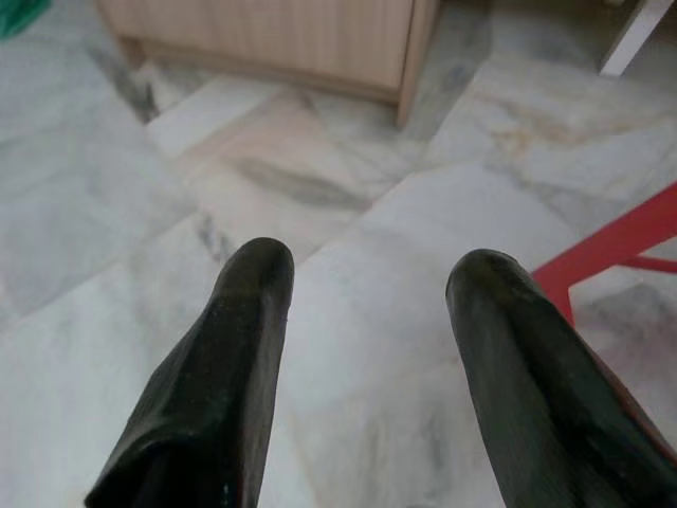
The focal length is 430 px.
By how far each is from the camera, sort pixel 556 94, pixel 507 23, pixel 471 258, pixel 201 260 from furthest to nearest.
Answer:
pixel 507 23, pixel 556 94, pixel 201 260, pixel 471 258

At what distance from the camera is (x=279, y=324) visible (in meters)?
0.092

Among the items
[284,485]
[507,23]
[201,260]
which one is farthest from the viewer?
[507,23]

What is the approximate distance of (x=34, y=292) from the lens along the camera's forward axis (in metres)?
0.687

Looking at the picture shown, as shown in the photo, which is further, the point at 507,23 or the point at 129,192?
the point at 507,23

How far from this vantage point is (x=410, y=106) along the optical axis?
0.814 metres

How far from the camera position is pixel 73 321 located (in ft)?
2.168

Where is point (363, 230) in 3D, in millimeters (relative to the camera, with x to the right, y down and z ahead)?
(37, -43, 729)

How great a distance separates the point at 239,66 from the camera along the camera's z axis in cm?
81.7

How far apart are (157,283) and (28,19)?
75.0 cm

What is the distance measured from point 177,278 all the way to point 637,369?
704 mm

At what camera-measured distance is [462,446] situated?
57.5cm

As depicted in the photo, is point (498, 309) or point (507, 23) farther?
point (507, 23)

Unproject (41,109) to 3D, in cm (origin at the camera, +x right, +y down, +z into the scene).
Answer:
(-59.7, -29.3, 85.7)

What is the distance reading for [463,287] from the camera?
0.312ft

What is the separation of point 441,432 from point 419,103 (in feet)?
1.995

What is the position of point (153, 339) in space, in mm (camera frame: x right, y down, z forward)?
(-280, 125, 646)

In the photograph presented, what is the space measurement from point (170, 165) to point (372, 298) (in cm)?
45.0

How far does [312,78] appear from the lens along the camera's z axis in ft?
2.626

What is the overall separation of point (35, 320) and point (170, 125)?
0.416 meters

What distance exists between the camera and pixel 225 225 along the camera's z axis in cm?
73.4

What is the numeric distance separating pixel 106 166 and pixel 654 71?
43.93 inches
